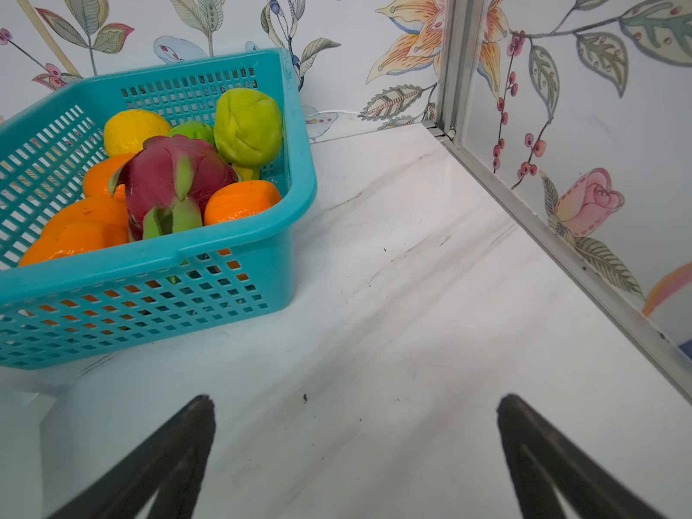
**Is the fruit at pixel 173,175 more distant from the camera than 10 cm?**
Yep.

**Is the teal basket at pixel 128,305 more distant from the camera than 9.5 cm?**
Yep.

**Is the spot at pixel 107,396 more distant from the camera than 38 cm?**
Nope.

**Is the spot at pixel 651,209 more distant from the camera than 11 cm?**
Yep.

